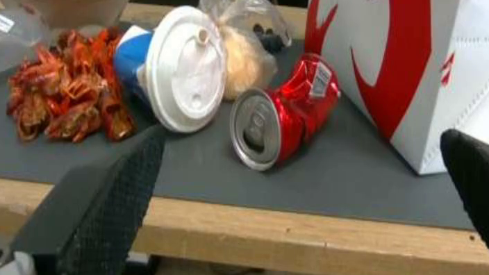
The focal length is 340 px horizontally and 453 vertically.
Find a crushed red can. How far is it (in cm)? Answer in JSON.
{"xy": [272, 121], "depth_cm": 27.7}
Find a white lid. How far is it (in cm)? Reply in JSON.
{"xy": [185, 66], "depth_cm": 30.5}
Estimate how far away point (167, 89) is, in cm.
29.6
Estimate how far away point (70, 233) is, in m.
0.074
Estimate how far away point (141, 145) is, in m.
0.108
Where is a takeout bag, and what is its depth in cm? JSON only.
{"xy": [458, 1], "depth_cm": 25.5}
